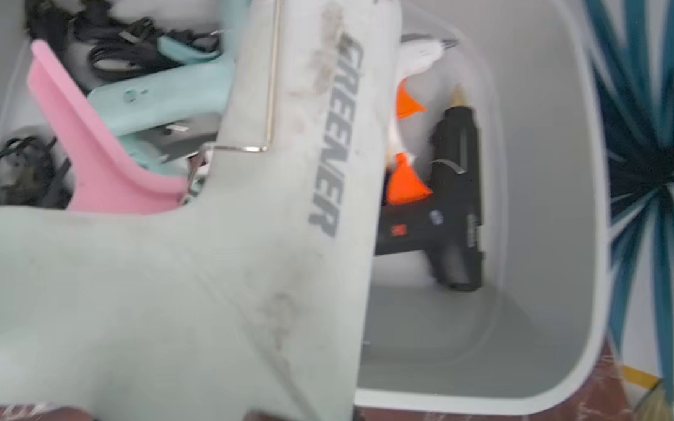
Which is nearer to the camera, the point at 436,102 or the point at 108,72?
the point at 108,72

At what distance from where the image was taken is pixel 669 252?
1.502 feet

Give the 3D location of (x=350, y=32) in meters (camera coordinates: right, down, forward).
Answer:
(0.002, -0.043, 0.112)

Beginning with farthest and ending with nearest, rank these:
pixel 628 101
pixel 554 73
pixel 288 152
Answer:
pixel 628 101 > pixel 554 73 > pixel 288 152

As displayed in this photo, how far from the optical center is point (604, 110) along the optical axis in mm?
490

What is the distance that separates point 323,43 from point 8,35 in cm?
31.3

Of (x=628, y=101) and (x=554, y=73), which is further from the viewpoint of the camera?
(x=628, y=101)

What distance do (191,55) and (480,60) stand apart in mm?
282

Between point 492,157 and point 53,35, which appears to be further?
point 492,157

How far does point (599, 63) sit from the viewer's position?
0.488 metres

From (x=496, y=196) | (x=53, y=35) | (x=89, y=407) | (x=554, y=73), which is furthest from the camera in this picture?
(x=496, y=196)

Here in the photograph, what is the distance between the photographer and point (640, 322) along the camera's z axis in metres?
0.491

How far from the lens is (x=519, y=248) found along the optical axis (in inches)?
15.92

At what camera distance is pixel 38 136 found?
11.54 inches

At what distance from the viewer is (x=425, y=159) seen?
1.385 feet

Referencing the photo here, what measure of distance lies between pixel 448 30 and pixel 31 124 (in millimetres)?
390

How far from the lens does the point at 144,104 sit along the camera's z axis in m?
0.268

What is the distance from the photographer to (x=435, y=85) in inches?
17.24

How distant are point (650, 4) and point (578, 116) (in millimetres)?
142

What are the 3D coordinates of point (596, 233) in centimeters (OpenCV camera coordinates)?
(17.3, 1.4, 35.3)

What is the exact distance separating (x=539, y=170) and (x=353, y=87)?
33.4 cm

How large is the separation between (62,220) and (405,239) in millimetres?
281

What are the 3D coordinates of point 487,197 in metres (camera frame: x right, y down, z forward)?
(0.128, -0.012, 0.431)
